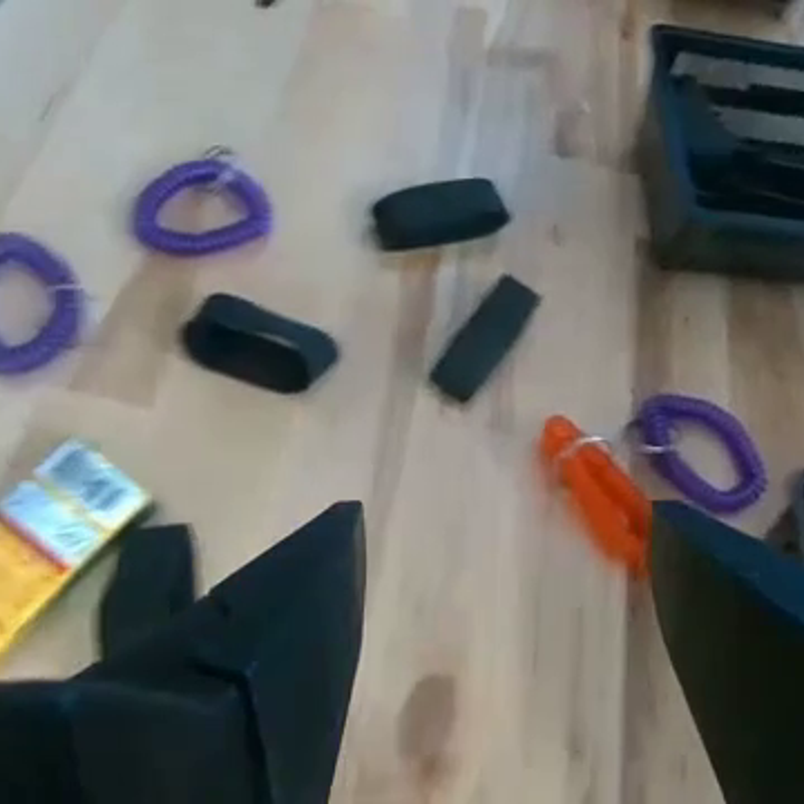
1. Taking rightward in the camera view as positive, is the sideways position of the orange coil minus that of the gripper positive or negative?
Positive
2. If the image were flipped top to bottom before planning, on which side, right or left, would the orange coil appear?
Right
